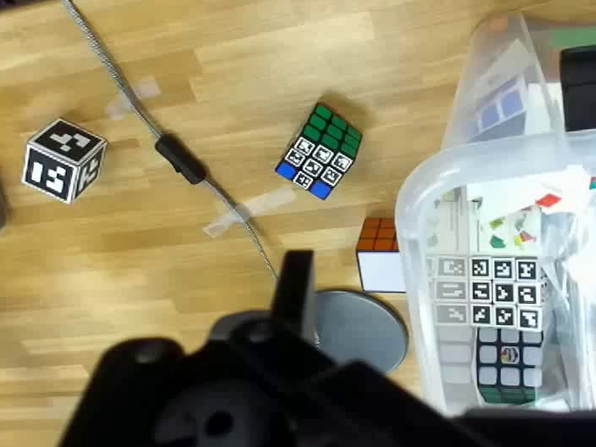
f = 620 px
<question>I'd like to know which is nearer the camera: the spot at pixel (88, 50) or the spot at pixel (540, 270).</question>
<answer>spot at pixel (540, 270)</answer>
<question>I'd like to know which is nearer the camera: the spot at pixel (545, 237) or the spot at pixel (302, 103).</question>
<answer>spot at pixel (545, 237)</answer>
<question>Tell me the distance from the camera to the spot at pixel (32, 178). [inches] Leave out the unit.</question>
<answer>26.2</answer>
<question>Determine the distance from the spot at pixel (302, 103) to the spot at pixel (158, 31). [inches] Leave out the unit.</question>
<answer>5.9</answer>
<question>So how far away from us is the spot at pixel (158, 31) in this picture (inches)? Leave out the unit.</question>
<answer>23.8</answer>
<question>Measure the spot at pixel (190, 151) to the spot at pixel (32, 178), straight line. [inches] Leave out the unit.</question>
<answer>6.2</answer>
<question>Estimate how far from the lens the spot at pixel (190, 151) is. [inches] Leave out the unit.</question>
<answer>26.5</answer>
